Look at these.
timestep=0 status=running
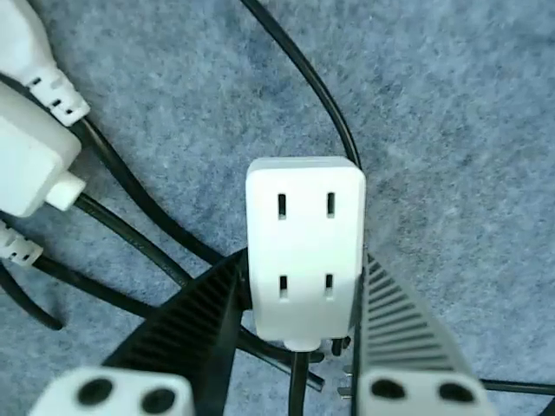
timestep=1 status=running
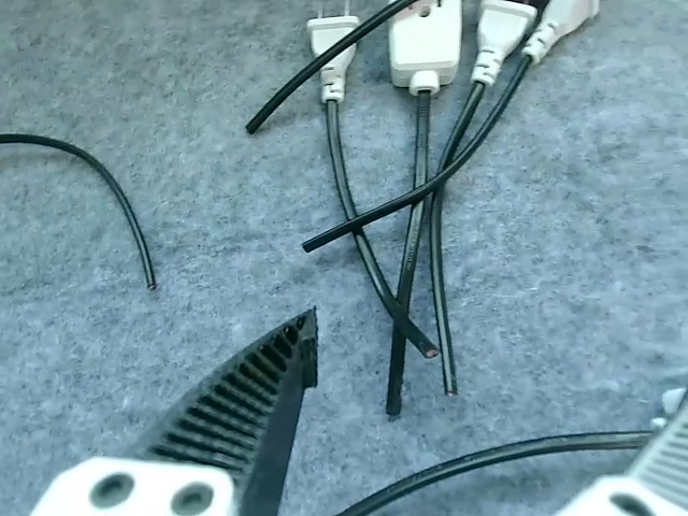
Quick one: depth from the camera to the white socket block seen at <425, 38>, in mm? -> 200
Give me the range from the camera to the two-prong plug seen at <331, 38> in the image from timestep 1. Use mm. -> 217
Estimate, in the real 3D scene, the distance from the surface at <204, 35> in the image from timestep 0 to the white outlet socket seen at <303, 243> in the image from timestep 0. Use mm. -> 66
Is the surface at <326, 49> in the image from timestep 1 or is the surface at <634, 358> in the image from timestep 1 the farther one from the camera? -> surface at <326, 49> in the image from timestep 1
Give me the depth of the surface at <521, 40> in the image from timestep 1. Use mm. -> 213
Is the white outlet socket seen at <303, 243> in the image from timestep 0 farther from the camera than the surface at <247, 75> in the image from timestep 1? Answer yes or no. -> no
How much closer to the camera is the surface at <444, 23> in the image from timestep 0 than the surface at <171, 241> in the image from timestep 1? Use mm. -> 94
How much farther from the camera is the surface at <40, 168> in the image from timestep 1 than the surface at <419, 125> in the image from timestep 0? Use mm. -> 101
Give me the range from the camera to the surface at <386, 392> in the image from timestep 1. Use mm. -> 179
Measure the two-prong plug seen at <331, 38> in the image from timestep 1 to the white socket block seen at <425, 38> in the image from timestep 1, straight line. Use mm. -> 43
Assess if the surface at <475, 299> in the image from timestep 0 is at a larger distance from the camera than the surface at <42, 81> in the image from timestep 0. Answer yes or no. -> yes
